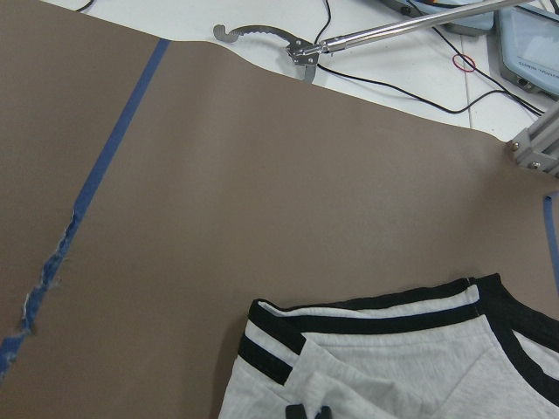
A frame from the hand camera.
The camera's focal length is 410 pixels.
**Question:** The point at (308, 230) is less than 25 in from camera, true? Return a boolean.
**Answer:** True

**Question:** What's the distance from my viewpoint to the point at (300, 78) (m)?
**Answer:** Around 0.564 m.

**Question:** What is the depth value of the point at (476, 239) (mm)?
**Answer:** Around 358 mm.

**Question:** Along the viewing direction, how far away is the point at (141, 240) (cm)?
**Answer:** Around 28.9 cm.

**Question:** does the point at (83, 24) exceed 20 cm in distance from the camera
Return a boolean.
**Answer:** True

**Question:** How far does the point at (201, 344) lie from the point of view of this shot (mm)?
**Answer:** Around 263 mm.

